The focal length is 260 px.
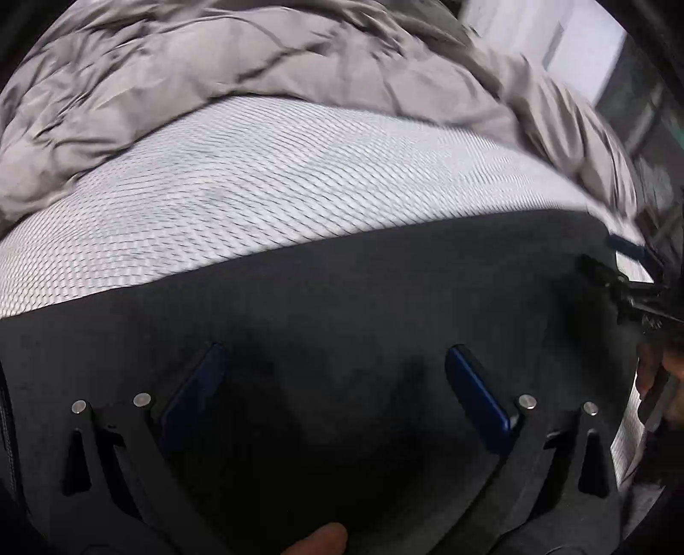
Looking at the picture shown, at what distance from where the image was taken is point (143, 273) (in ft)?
0.492

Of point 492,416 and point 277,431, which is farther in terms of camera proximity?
point 277,431

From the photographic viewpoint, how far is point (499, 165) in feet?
1.026

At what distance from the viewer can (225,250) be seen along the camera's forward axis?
169 mm

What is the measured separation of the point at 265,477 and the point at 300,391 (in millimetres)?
47

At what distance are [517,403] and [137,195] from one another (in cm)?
29.7

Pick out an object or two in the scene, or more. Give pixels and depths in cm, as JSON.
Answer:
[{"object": "rumpled grey duvet", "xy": [214, 77], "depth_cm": 25.9}, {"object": "white textured mattress", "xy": [257, 184], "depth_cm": 21.2}]

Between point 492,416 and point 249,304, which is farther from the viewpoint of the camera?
point 249,304

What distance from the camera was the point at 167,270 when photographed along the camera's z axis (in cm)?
15.4

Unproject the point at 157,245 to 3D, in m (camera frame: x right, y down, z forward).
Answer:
(-0.130, -0.020, 0.165)

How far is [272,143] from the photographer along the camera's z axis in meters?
0.249

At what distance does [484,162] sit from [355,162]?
0.665 ft

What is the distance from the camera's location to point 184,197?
0.637 feet

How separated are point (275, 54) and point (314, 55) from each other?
59 mm

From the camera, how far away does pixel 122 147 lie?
0.708ft

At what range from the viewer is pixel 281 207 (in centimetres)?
19.9

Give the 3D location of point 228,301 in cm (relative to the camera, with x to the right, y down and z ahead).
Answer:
(-5.8, 1.6, 14.0)

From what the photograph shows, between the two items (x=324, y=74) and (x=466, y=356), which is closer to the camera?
(x=466, y=356)
